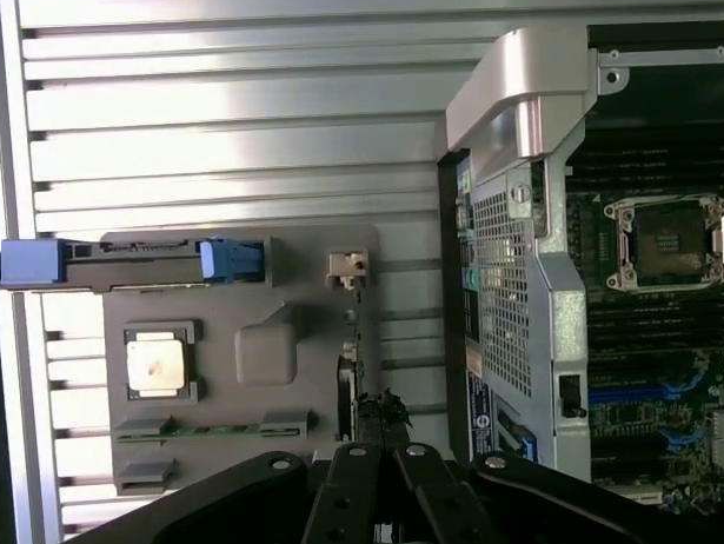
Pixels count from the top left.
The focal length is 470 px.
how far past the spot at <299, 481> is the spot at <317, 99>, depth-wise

roughly 27.2 centimeters

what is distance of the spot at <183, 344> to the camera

roughly 35.2 centimeters

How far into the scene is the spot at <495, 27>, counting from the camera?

roughly 37.2 centimeters

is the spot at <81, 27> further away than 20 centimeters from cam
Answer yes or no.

yes

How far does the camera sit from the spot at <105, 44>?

roughly 36.5 centimeters

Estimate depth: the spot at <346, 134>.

roughly 37.1 centimeters

